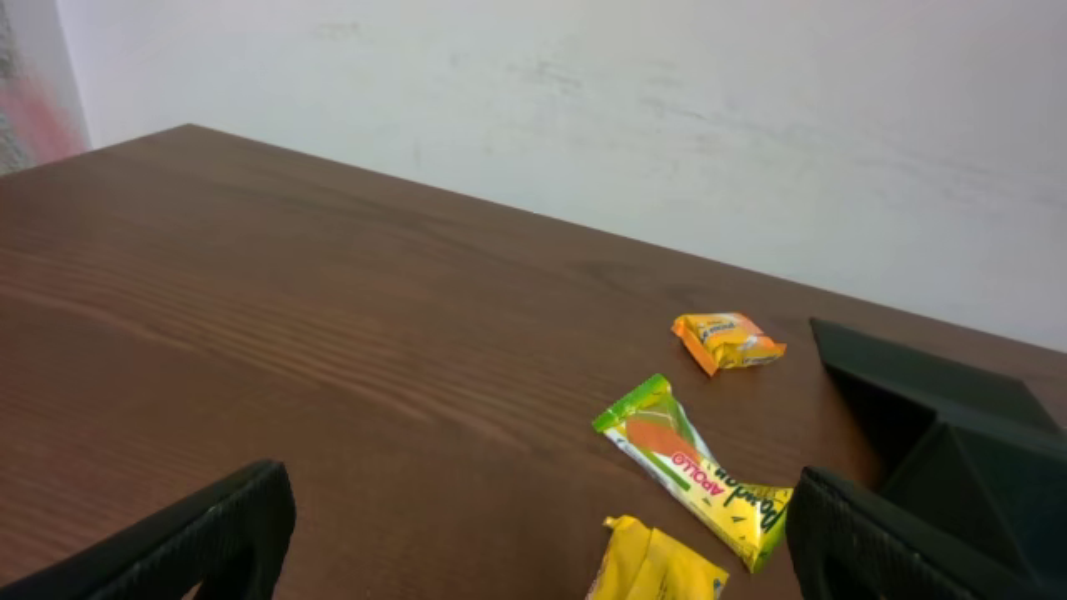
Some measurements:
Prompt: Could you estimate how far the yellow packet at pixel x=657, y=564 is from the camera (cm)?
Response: About 24.5 cm.

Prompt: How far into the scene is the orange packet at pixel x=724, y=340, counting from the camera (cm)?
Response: Estimated at 42.4 cm.

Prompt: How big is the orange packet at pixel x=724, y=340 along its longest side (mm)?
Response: About 80 mm, I think.

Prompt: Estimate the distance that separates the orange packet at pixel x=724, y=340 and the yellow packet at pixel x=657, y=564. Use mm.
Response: It comes to 220 mm.

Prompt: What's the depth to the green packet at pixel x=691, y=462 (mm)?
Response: The depth is 304 mm.

